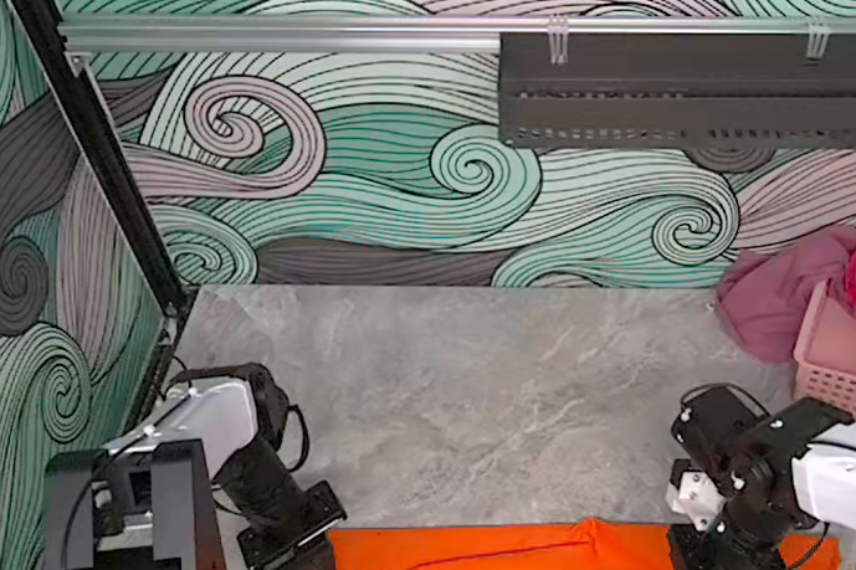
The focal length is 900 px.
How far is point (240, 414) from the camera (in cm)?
73.3
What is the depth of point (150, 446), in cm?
59.4
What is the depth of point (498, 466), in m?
1.062
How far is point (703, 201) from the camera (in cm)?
117.4
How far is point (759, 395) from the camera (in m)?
1.136
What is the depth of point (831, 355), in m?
1.167
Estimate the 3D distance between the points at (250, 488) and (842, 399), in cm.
67.3
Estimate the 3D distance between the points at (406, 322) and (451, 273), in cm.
9.5
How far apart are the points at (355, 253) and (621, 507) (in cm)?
51.0
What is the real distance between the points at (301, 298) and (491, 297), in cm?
26.1
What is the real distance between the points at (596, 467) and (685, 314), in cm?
27.7
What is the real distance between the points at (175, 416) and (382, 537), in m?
0.368
